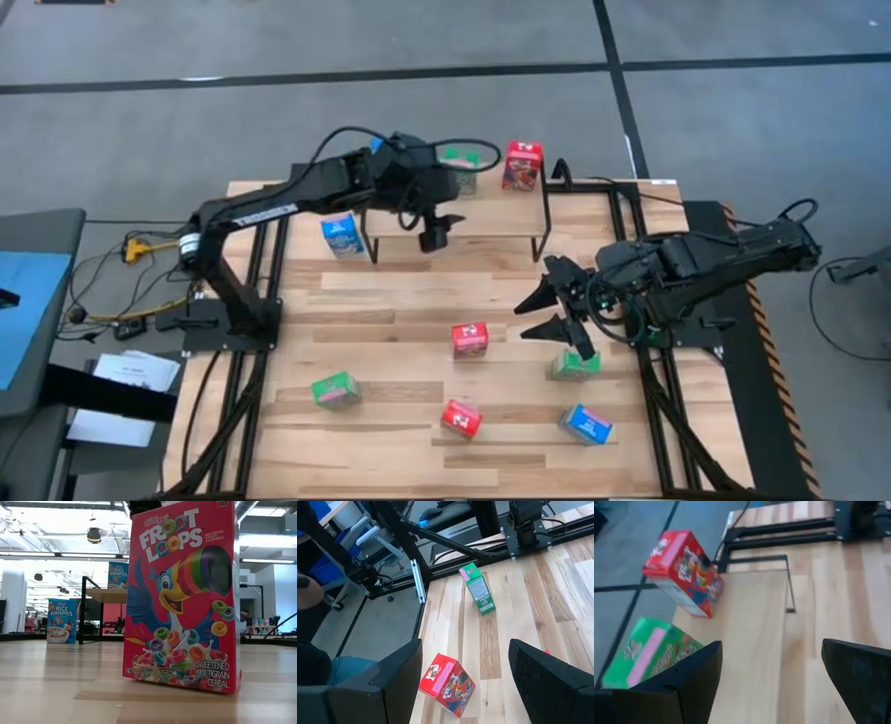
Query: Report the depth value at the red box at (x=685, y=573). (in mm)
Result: roughly 271 mm
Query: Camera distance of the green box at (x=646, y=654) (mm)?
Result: roughly 193 mm
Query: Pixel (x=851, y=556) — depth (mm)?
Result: roughly 492 mm
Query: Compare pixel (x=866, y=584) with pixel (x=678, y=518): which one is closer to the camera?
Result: pixel (x=866, y=584)
